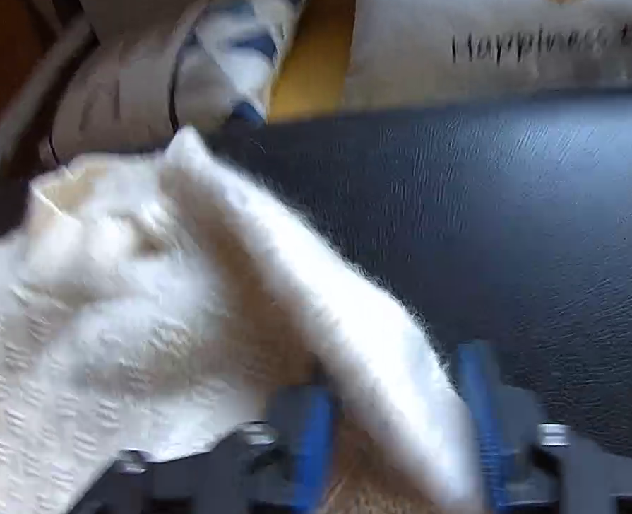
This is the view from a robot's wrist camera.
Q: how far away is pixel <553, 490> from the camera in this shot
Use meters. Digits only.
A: 0.059
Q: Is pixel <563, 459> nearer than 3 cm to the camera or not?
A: No
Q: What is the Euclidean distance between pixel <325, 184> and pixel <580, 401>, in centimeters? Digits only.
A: 18.9
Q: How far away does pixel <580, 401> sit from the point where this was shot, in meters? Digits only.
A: 0.151
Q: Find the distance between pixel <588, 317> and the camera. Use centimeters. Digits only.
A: 17.0
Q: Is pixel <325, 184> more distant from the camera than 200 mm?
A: Yes
